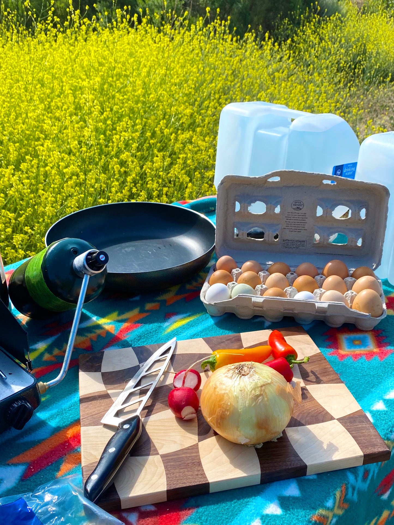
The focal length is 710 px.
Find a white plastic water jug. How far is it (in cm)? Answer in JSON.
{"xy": [282, 141], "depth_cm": 152.5}
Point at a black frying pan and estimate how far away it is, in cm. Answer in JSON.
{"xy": [143, 241], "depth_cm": 127.5}
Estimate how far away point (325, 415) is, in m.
0.901
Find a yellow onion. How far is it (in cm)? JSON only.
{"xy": [248, 402], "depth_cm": 82.8}
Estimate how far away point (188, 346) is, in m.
1.025
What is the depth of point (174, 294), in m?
1.195
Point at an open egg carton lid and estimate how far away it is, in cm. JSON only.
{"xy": [298, 236], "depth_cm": 120.8}
